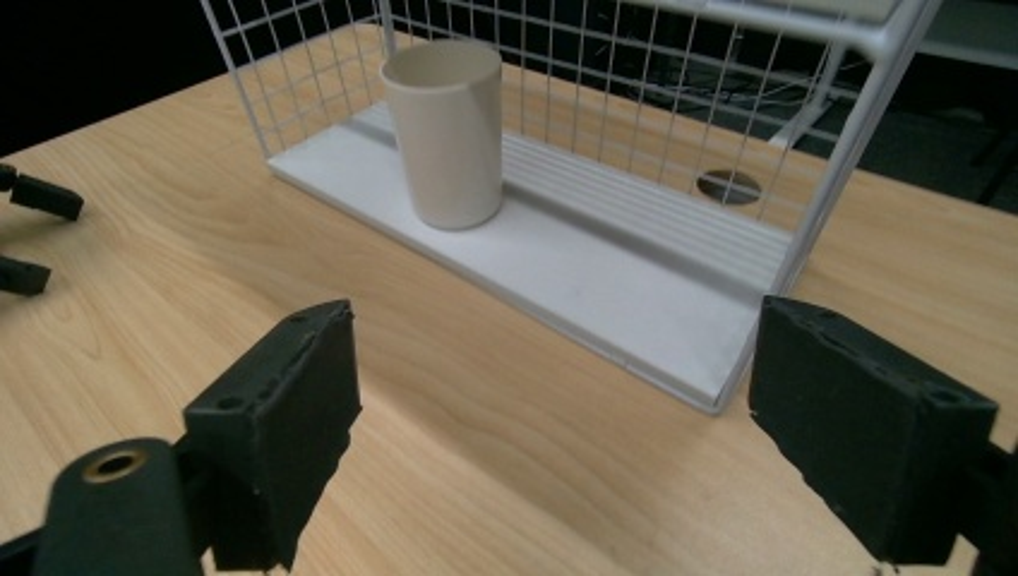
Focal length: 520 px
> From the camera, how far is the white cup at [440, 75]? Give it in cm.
34.0 cm
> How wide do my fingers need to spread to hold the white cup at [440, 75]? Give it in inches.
2.5 in
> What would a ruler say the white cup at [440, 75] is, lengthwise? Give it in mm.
118 mm
